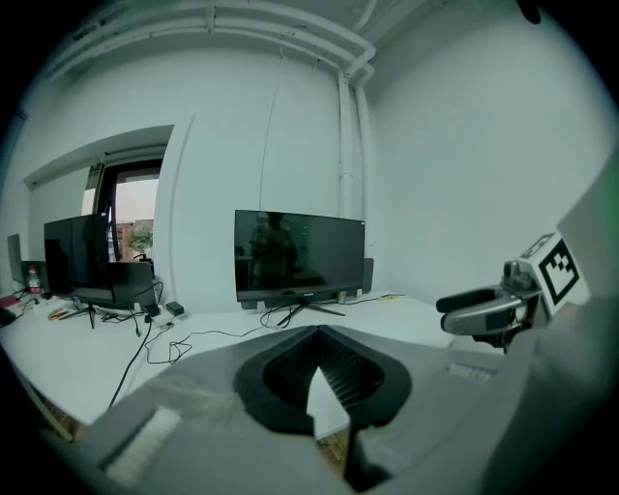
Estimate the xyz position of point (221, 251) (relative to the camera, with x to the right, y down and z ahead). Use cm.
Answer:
(-46.0, 0.9, 67.2)

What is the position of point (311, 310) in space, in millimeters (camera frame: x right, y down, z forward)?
(-3, 304, 696)

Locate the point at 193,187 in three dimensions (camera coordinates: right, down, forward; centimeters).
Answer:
(-60.2, -32.1, 58.8)

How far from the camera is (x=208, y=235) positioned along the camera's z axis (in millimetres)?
639

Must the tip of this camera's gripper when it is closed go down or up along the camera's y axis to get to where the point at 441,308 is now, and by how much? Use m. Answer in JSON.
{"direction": "down", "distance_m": 0.041}

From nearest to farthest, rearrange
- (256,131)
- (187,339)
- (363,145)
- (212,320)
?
(187,339) → (212,320) → (256,131) → (363,145)

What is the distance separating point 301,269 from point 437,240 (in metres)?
0.80

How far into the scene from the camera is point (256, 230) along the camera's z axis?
54.0 cm

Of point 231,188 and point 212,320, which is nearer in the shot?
point 212,320

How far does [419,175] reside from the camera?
2.513 ft

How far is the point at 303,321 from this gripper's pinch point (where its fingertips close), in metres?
0.55

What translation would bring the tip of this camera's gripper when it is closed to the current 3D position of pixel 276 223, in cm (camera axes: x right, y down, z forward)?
(-15.2, -15.8, 45.4)

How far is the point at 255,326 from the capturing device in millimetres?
534

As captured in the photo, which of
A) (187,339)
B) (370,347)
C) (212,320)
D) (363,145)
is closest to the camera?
(370,347)

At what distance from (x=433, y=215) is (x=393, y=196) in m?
0.33

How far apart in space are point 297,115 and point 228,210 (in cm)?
77.9

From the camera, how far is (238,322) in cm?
54.5

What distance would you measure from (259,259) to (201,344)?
37.5 centimetres

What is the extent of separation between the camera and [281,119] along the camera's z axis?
0.73m

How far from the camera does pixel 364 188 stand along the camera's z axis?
38.27 inches

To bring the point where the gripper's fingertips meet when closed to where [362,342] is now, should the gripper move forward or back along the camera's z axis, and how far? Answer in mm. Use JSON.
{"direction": "back", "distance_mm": 35}

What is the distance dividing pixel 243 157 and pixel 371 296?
1.14 metres

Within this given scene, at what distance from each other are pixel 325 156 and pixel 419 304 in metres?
1.11

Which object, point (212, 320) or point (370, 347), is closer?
point (370, 347)

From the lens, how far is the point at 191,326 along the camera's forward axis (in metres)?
0.45

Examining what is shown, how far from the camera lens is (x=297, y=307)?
2.207 ft

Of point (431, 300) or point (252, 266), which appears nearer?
point (252, 266)
